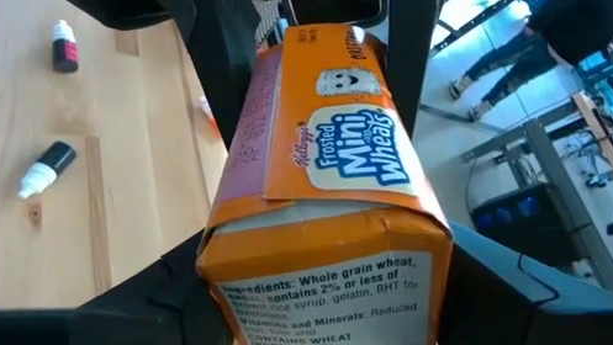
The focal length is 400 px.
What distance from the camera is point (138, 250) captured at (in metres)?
0.321

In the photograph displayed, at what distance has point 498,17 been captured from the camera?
12.432ft

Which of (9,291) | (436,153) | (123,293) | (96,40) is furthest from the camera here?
(436,153)

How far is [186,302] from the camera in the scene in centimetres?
6.1

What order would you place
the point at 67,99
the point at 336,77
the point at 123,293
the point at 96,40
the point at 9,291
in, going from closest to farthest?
the point at 123,293 < the point at 336,77 < the point at 9,291 < the point at 67,99 < the point at 96,40

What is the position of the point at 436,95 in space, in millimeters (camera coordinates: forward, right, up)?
(3068, 989, 593)

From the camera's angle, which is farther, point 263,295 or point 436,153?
point 436,153

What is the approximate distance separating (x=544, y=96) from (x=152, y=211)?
4.264 metres

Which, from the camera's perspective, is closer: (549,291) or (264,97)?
(549,291)

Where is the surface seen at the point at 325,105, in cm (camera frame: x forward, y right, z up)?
(8.9, 0.4, 1.5)

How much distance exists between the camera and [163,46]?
0.422 m

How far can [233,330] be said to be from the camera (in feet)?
0.263

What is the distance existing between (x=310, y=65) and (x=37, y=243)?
26.9 cm

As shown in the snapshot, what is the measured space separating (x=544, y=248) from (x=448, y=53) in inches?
76.07

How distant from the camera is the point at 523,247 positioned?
2.413 metres

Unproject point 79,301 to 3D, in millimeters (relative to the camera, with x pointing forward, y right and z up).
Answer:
(280, -160, -90)

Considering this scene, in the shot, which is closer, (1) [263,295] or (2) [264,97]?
(1) [263,295]

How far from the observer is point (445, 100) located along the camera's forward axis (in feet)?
10.322

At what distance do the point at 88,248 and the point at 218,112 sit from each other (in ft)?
0.805

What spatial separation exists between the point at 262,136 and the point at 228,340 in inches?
1.72

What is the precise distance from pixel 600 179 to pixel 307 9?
4.637 metres

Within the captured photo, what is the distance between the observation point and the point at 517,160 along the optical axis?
110.89 inches

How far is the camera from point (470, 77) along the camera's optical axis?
3.248 meters
